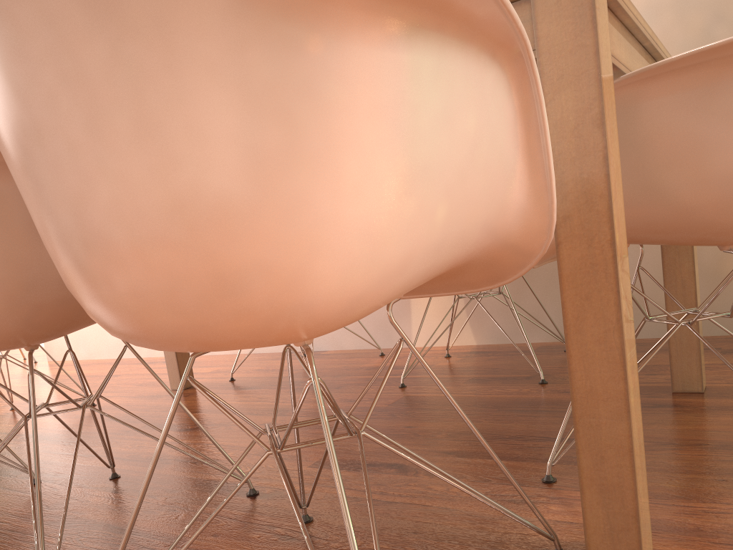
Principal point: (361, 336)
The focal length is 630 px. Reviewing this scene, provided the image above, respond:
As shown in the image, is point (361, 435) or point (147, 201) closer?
point (147, 201)

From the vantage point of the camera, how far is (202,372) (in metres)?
3.15

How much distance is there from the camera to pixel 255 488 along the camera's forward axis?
1423 millimetres

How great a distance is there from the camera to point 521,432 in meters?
1.54

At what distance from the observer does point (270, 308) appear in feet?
1.93

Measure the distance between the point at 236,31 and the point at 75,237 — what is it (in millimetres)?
260

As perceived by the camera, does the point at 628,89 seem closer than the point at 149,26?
No

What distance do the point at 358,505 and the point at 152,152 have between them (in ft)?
2.89

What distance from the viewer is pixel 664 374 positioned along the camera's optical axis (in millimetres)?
1880

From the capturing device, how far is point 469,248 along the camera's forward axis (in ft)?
2.58

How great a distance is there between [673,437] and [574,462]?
0.81ft

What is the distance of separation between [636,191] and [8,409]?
111 inches

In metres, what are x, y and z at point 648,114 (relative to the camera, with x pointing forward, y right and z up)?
(0.99, 0.45, 0.35)

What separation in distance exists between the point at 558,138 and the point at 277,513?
870mm

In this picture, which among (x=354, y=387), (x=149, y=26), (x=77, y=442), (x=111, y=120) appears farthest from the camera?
(x=354, y=387)

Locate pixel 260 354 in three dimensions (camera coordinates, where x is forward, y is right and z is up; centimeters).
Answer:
(347, -55, -10)

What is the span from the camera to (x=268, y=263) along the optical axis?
0.56m

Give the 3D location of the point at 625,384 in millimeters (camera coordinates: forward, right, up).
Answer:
(824, 344, -63)

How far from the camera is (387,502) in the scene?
4.08ft

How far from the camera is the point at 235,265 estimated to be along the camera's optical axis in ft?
1.85

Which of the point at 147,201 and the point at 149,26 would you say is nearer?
the point at 149,26

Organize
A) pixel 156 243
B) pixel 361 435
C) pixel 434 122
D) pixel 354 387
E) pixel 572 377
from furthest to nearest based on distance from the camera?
1. pixel 354 387
2. pixel 572 377
3. pixel 361 435
4. pixel 434 122
5. pixel 156 243

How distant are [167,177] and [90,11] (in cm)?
14
